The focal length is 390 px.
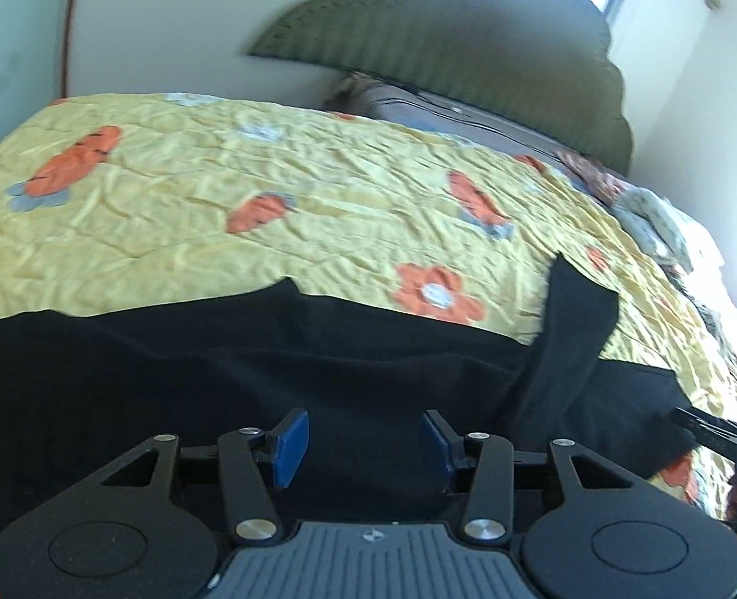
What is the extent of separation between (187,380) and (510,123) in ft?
5.89

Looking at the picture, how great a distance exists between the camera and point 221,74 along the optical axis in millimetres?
1192

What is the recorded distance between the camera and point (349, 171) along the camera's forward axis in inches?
20.99

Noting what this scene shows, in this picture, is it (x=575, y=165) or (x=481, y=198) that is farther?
(x=575, y=165)

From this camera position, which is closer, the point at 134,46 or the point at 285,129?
the point at 285,129

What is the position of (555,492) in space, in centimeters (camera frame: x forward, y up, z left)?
(6.9, -4.1, -4.0)

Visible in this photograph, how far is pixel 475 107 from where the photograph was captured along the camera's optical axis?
1506 mm

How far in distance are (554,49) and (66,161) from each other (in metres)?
1.82

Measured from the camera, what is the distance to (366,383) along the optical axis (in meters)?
0.27

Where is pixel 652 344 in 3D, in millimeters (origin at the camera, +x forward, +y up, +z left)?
(478, -61, -437)

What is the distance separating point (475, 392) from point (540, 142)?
5.349ft

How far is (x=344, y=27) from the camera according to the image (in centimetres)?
115.6

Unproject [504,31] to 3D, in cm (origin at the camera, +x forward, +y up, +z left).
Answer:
(125.1, 112.1, -55.3)

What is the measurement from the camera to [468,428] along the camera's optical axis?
0.899ft

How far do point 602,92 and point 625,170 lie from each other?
63.5 cm

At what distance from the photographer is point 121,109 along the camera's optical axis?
50.3cm

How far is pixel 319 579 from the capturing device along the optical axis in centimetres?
4.6

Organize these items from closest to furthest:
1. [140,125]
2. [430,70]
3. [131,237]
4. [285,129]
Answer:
[131,237] < [140,125] < [285,129] < [430,70]

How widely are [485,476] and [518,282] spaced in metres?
0.42

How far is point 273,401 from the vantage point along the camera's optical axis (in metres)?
0.24

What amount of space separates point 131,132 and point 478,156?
69.1 cm

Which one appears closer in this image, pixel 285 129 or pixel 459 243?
pixel 459 243

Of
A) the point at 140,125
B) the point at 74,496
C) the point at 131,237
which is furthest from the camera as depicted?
the point at 140,125
